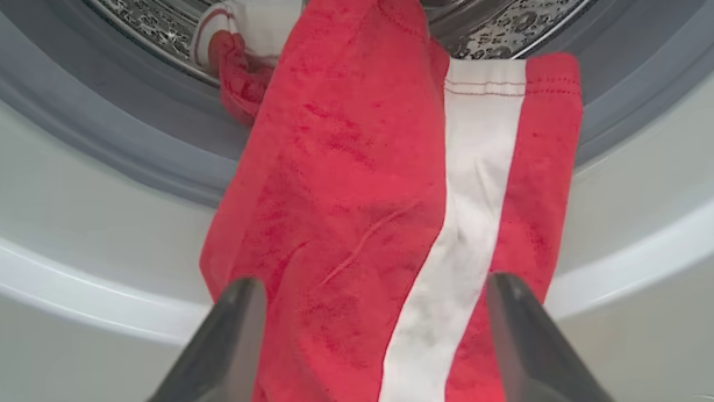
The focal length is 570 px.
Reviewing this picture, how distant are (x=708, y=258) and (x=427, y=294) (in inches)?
5.73

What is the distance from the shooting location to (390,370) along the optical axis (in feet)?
0.74

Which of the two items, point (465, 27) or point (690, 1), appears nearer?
point (690, 1)

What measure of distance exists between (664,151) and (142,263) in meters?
0.25

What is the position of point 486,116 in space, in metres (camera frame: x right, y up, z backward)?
(0.055, 0.036, -0.240)

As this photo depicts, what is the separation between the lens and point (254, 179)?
0.715 ft

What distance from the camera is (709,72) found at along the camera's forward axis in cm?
21.4

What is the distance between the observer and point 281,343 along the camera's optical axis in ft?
0.73

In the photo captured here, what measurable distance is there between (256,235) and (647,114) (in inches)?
6.44

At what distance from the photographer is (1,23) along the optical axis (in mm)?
208

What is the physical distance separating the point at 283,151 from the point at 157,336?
132 millimetres

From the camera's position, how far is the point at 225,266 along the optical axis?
23.4 centimetres

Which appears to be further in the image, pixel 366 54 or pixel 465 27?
pixel 465 27

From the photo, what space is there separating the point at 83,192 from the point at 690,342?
0.33 meters

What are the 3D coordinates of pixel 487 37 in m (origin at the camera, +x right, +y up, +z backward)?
(0.066, 0.082, -0.288)

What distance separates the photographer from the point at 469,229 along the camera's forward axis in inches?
9.13

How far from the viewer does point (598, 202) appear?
0.26 metres

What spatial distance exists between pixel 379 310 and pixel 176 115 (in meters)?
0.12

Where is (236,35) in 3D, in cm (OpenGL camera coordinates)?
(-5.7, 7.9, -27.4)

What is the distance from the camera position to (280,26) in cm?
28.8
